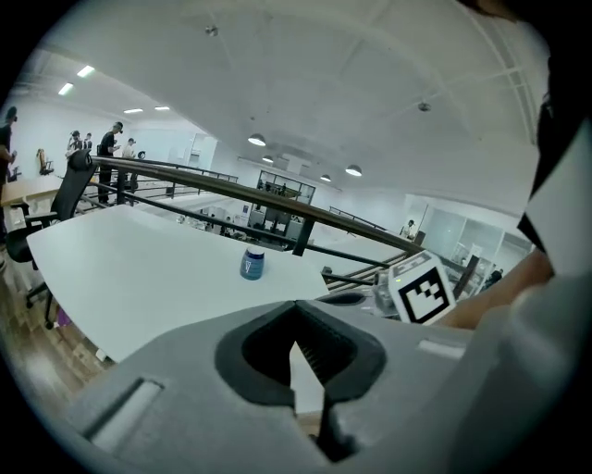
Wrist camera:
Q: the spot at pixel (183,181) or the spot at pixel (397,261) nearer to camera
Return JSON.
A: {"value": "spot at pixel (183,181)"}
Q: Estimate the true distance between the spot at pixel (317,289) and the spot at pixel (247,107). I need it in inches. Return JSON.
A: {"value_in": 184.1}
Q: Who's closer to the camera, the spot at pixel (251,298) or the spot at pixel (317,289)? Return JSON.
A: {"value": "spot at pixel (251,298)"}
